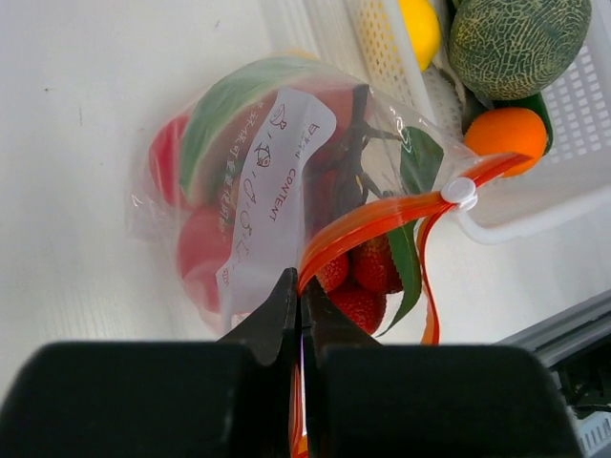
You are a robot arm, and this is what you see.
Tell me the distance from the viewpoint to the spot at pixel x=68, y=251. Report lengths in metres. 0.290 metres
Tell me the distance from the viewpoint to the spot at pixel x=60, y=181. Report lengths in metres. 0.295 metres
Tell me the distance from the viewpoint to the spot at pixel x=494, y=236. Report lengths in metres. 0.306 metres
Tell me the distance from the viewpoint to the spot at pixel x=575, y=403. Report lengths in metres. 0.440 metres
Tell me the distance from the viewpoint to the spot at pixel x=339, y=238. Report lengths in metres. 0.131 metres
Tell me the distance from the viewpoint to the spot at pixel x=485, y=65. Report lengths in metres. 0.350 metres
